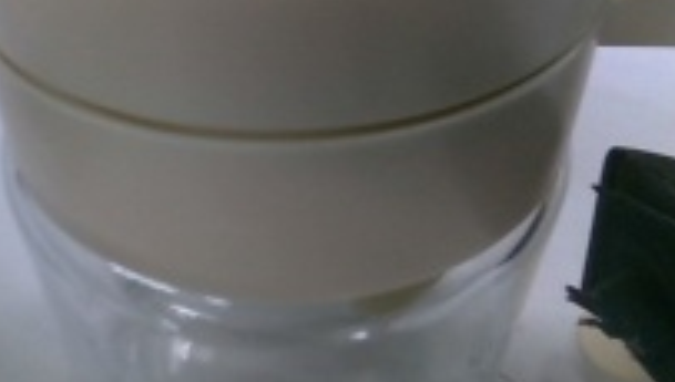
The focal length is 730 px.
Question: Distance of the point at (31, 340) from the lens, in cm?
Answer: Maybe 15.2 centimeters.

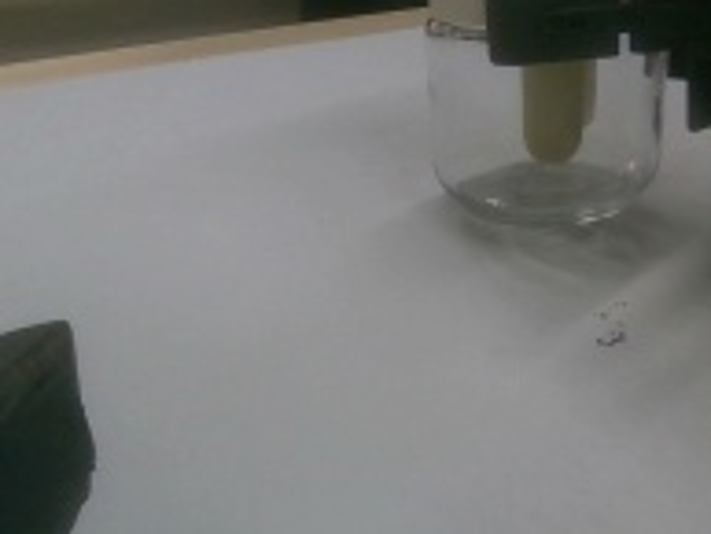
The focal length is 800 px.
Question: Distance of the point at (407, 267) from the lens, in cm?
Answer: Maybe 28.5 centimeters.

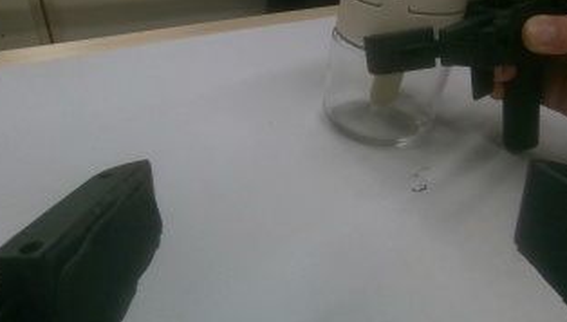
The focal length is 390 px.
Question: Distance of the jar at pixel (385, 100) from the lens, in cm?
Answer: Maybe 25.4 centimeters.

